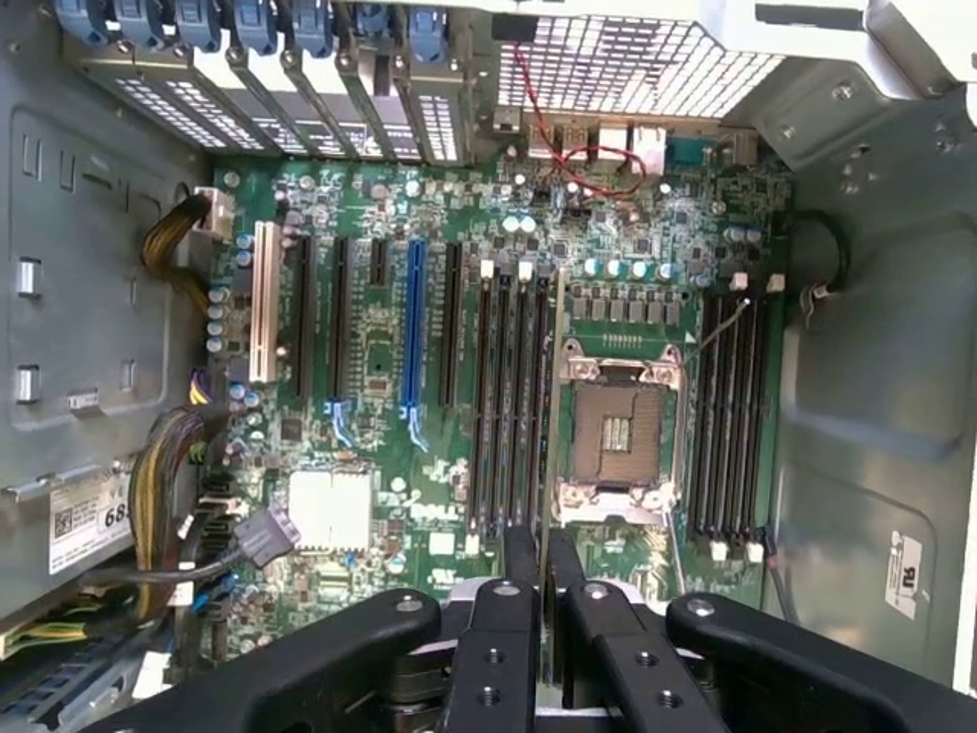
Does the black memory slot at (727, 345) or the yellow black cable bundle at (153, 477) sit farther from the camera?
the black memory slot
